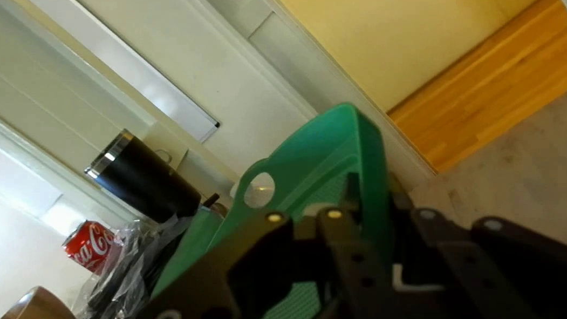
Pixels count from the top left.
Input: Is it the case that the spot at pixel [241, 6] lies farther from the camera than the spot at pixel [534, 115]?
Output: yes
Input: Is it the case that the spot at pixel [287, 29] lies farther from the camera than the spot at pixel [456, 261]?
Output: yes
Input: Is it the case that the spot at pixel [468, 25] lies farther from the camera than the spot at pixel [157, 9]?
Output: yes
